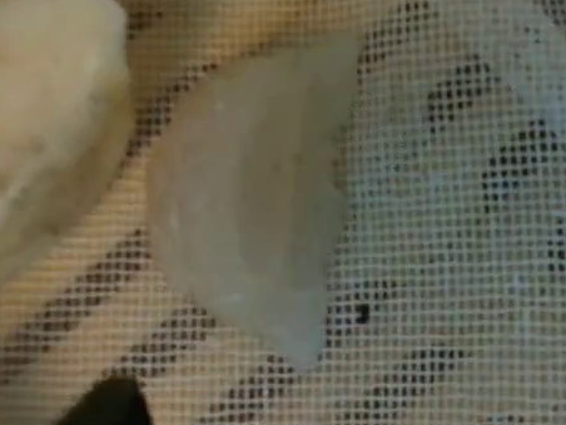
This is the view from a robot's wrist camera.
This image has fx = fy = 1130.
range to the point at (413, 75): 17 centimetres
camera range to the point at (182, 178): 17 centimetres
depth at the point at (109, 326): 17 centimetres
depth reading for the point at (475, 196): 16 centimetres
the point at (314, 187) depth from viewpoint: 17 centimetres
